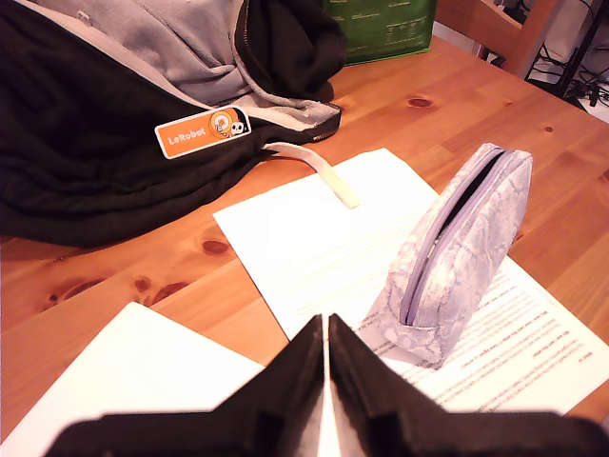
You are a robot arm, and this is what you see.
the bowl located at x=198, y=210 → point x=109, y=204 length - Not in the image
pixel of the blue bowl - Not found
3D distance between point x=455, y=202 and point x=126, y=54 - 0.33 metres
orange tag in view - Yep
